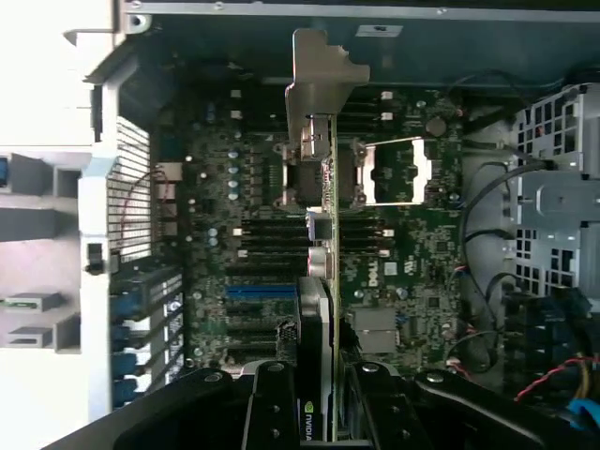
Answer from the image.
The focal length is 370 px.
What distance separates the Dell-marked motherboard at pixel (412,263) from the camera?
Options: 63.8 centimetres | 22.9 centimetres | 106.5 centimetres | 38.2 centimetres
38.2 centimetres
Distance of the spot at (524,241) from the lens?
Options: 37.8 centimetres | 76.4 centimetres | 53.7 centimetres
37.8 centimetres
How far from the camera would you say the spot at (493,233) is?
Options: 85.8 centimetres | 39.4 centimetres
39.4 centimetres
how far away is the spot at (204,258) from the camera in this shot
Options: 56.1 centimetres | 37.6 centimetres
37.6 centimetres
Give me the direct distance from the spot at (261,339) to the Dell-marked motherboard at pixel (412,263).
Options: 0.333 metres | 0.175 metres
0.175 metres
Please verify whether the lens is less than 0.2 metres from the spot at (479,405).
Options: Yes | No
Yes
